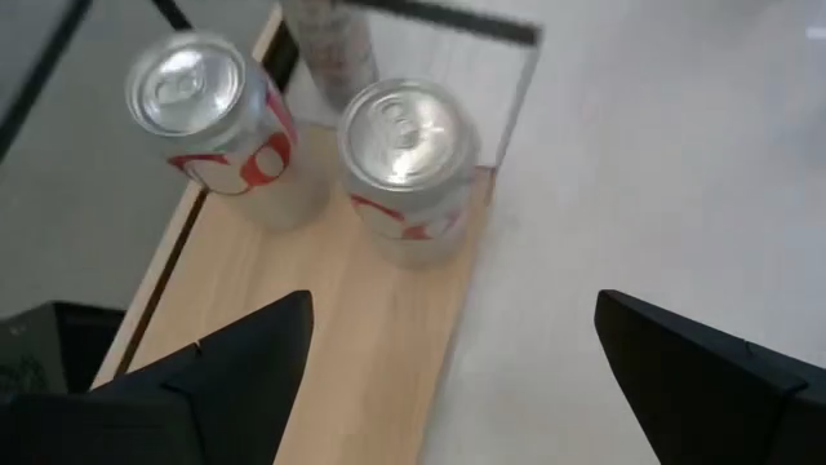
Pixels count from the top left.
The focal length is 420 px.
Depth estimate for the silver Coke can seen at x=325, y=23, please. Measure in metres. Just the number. 0.272
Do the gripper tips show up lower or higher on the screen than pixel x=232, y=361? higher
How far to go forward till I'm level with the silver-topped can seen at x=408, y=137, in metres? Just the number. 0.075
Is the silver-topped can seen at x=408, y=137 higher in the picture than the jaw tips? yes
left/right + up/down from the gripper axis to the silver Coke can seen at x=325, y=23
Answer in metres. 0.071 left, 0.093 up
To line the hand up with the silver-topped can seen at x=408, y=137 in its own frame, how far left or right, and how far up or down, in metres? 0.014 left, 0.035 up
